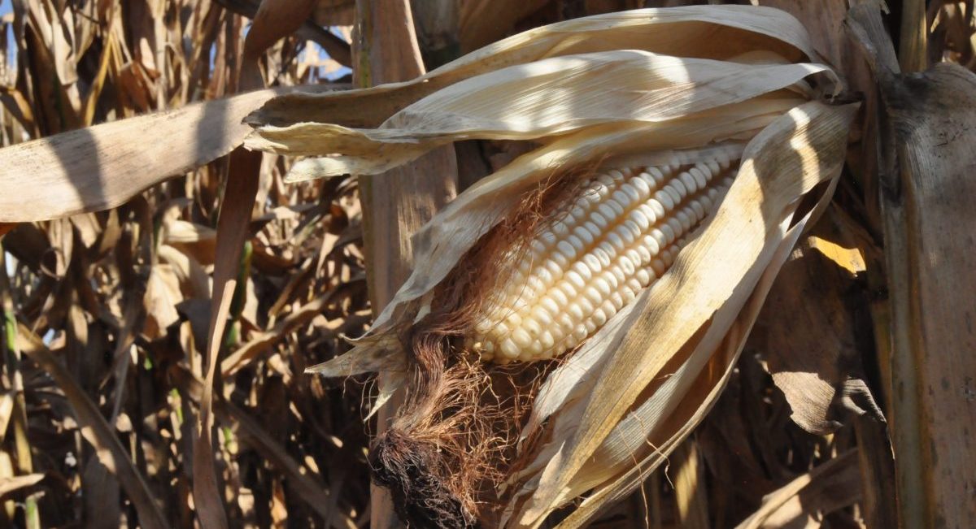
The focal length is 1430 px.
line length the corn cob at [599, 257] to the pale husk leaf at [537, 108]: 6.7 cm.
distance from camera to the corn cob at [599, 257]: 55.4 cm.
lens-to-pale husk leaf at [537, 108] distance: 57.5 cm.
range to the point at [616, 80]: 58.4 cm.
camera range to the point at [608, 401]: 53.0 cm.
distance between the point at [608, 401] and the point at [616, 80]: 13.7 cm.
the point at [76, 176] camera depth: 59.9 cm.
